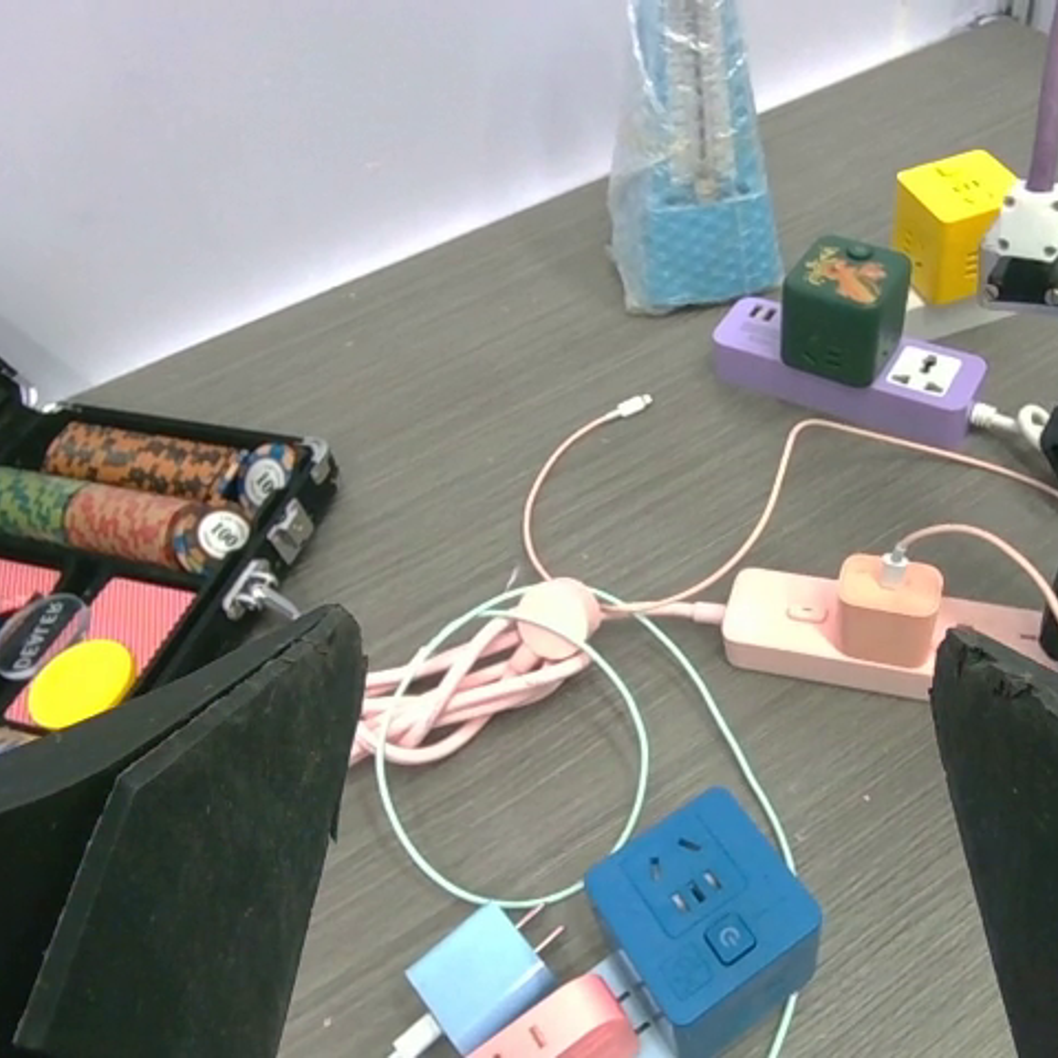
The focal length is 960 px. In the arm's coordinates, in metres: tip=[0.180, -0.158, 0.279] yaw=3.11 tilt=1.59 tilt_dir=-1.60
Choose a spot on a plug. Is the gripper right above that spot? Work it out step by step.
Plug: at (710, 915)
Going straight down, the gripper lands at: (717, 994)
Offset right in the picture ~ -0.002 m
Offset up in the picture ~ 0.023 m
Picture right, in the arm's axes = (cos(yaw), sin(yaw)) = (cos(3.11), sin(3.11)) = (-1.000, 0.032)
Picture up, in the arm's axes = (-sin(yaw), cos(yaw)) = (-0.032, -1.000)
Move = offset right * picture right + offset up * picture up = -0.002 * (-1.000, 0.032) + 0.023 * (-0.032, -1.000) = (0.001, -0.023) m
New position = tip + move = (0.180, -0.158) + (0.001, -0.023) = (0.181, -0.181) m
Distance to move = sqrt(0.001**2 + (-0.023)**2) = 0.023 m
Lined up (within 0.02 m)? 0.023 >= 0.02, so no
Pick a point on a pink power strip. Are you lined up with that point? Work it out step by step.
Pink power strip: at (781, 607)
Going straight down, the gripper lands at: (717, 994)
Offset right in the picture ~ 0.032 m
Offset up in the picture ~ 0.185 m
Picture right, in the arm's axes = (cos(yaw), sin(yaw)) = (cos(3.11), sin(3.11)) = (-1.000, 0.032)
Picture up, in the arm's axes = (-sin(yaw), cos(yaw)) = (-0.032, -1.000)
Move = offset right * picture right + offset up * picture up = 0.032 * (-1.000, 0.032) + 0.185 * (-0.032, -1.000) = (-0.038, -0.184) m
New position = tip + move = (0.180, -0.158) + (-0.038, -0.184) = (0.142, -0.342) m
Distance to move = sqrt((-0.038)**2 + (-0.184)**2) = 0.188 m
Lined up (within 0.02 m)? 0.188 >= 0.02, so no
